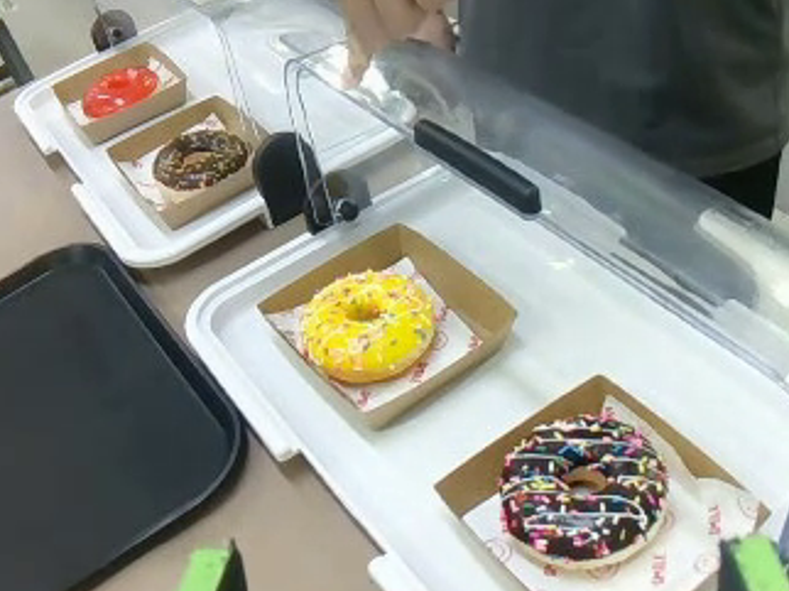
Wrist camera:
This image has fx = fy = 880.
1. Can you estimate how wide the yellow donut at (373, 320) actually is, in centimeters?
roughly 8.8 centimeters
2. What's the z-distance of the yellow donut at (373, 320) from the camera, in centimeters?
Around 60.7 centimeters.
